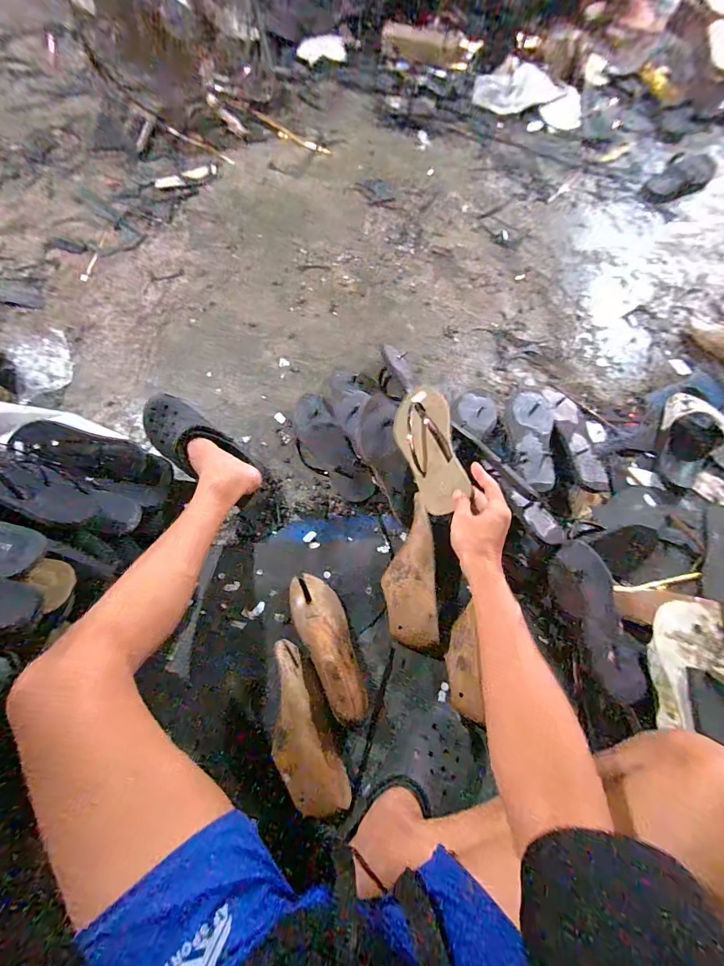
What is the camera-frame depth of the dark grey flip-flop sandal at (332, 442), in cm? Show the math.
Edge pixels: (298, 400), (364, 505)
Actual span across the view ≈ 25.3 cm
Span in pixels = √((364 - 298)² + (505 - 400)²) = 124 px
Focal length ≈ 400 px
Depth = focal length × actual span / span in pixels = 400 × 25.3 / 124 = 81.6 cm
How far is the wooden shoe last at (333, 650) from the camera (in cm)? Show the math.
Edge pixels: (302, 575), (362, 720)
Actual span across the view ≈ 24.3 cm
Span in pixels = √((362 - 302)² + (720 - 575)²) = 157 px
Depth = focal length × actual span / span in pixels = 400 × 24.3 / 157 = 61.9 cm
